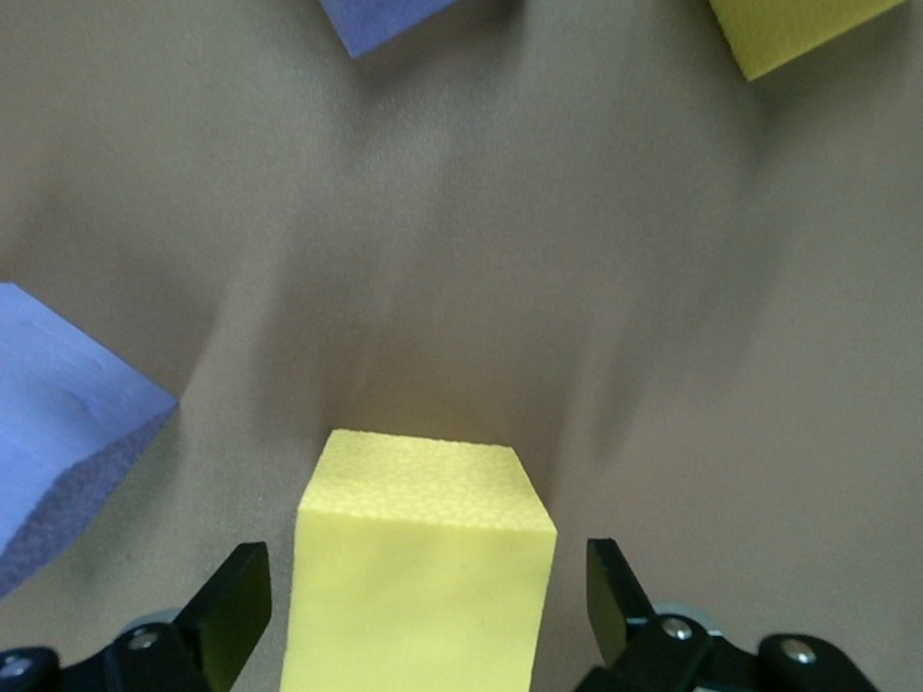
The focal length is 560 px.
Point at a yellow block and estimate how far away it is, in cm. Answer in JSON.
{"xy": [424, 537], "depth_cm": 12.6}
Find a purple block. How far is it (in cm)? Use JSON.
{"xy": [364, 22], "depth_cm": 15.8}
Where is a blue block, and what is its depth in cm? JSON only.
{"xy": [81, 414], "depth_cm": 13.8}
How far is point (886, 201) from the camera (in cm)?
18.5
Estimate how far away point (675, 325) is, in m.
0.186
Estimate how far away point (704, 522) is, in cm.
19.9
